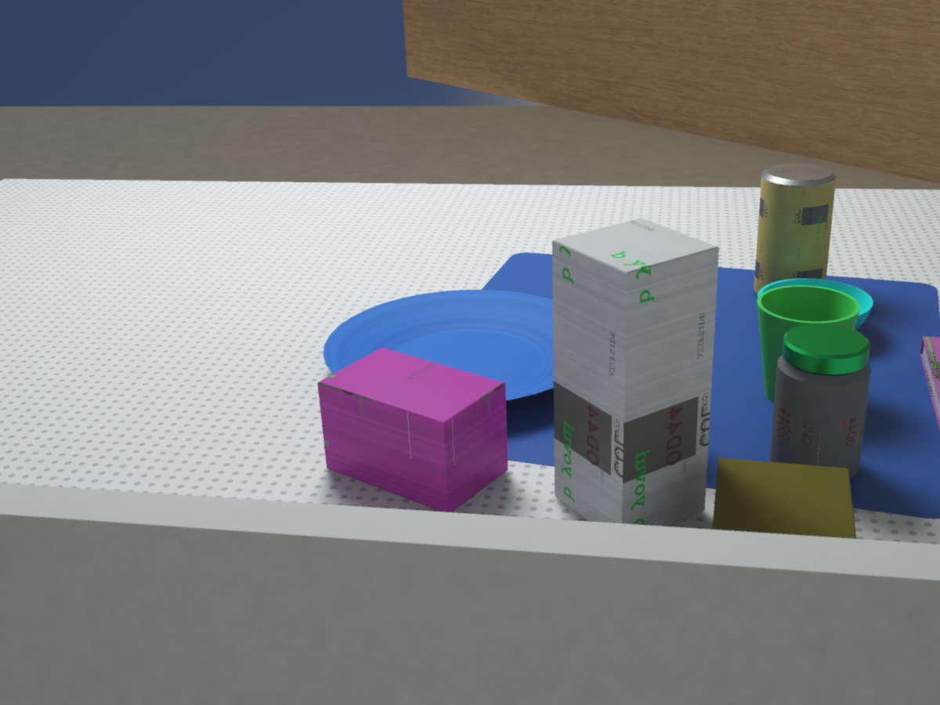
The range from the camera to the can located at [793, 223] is 1.02 m.
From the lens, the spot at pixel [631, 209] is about 1.35 m away.
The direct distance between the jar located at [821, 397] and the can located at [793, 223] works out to 0.33 m.
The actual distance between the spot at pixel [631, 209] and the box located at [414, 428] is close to 0.68 m.
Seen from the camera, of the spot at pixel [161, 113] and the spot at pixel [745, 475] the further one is the spot at pixel [161, 113].
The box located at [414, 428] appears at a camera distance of 0.75 m.
